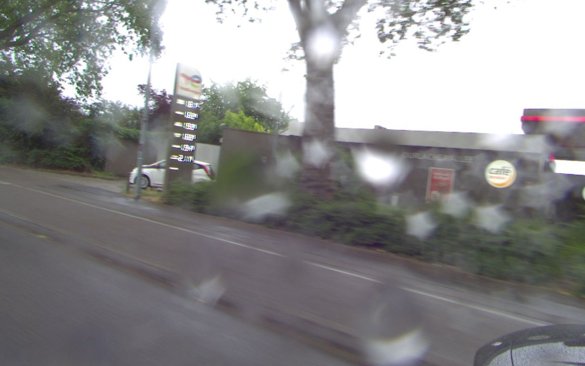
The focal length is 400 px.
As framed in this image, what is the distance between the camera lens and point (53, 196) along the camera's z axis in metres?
11.3

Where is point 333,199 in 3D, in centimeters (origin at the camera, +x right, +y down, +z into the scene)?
(107, 40, 1045)

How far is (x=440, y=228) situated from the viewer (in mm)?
7702

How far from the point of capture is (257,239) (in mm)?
8185

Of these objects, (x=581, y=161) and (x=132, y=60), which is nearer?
(x=132, y=60)

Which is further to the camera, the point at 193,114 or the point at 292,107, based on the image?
the point at 292,107

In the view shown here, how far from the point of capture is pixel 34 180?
15320 millimetres

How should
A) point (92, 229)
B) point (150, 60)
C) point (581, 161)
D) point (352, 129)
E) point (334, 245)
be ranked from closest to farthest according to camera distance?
1. point (92, 229)
2. point (334, 245)
3. point (150, 60)
4. point (352, 129)
5. point (581, 161)

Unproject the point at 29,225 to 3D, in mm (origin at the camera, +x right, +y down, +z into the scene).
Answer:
(-4702, 742, 7656)

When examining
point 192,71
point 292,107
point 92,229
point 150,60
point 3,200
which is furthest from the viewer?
point 292,107

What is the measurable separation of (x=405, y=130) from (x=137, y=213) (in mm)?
15424

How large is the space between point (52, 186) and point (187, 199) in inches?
203

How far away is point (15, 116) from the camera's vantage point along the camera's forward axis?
2055cm

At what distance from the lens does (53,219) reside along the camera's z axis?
8.09 metres

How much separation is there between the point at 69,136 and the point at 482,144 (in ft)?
67.1

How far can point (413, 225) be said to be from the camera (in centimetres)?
811

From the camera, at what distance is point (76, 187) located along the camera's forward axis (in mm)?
14005

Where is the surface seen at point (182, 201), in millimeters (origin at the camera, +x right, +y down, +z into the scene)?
(-3054, 504, 11569)

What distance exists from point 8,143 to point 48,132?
1.67 m

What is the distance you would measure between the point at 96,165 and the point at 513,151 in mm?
20830

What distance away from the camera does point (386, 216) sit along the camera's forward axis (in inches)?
332

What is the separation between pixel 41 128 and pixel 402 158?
17760mm

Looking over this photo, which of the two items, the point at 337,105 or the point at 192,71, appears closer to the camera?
the point at 337,105
